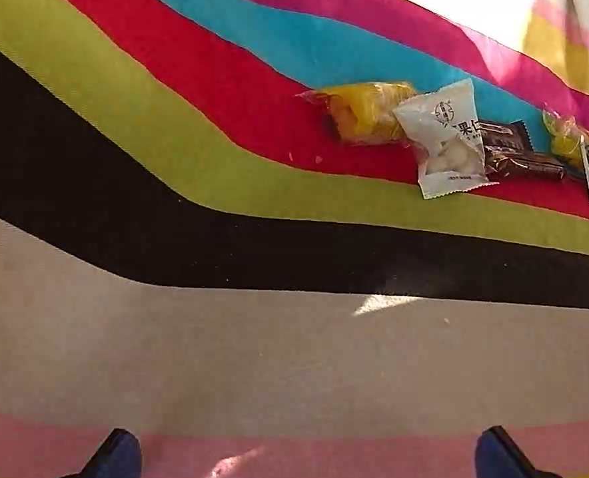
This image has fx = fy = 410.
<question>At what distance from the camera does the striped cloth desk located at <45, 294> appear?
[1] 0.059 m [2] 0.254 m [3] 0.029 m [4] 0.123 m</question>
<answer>4</answer>
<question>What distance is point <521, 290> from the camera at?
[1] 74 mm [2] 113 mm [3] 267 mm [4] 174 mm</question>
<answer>4</answer>
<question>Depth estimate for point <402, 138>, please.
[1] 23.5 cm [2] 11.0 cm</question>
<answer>1</answer>
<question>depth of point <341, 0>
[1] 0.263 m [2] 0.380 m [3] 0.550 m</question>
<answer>1</answer>
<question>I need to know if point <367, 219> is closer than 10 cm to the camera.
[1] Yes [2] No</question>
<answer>2</answer>
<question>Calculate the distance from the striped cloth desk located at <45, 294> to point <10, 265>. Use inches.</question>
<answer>0.7 in</answer>
